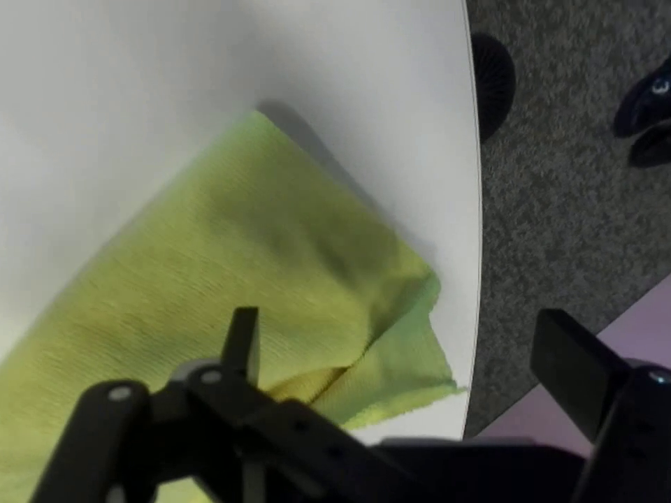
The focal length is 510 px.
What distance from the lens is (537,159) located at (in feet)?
3.819

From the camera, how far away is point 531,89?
1.089 m

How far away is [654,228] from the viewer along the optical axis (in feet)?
4.559

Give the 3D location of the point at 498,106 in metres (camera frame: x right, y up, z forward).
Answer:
(0.319, 0.285, 1.035)

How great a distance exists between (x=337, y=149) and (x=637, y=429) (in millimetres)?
143

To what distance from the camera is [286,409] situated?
95 millimetres

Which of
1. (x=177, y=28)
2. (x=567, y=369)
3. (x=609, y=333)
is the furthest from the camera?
(x=609, y=333)

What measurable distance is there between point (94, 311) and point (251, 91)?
10.0 cm

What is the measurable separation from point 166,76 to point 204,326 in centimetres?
9.4

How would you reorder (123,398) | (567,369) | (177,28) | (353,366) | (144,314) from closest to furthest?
(123,398) → (567,369) → (177,28) → (144,314) → (353,366)

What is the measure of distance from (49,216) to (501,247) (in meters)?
1.157

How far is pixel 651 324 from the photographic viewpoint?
147.8cm

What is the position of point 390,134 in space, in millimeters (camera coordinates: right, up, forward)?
(22, 48, 213)

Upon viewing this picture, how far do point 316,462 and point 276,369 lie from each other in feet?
0.426

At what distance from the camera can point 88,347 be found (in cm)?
18.8

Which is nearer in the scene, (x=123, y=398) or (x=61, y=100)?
(x=123, y=398)

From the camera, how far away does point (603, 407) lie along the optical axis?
13.1 centimetres

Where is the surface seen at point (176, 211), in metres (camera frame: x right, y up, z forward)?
(-0.059, 0.015, 0.185)

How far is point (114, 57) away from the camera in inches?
6.46

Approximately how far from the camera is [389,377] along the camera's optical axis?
0.234 meters

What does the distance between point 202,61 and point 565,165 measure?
117.6cm

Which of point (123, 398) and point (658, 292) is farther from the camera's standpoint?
point (658, 292)

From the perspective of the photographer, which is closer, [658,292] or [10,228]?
[10,228]
